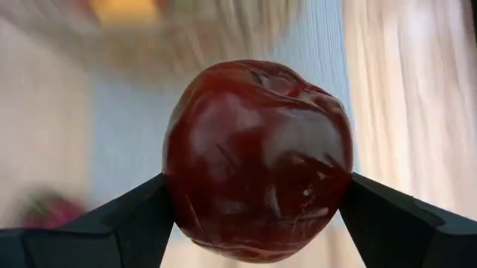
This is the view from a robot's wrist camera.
the dark red apple width, estimated: 0.069 m.
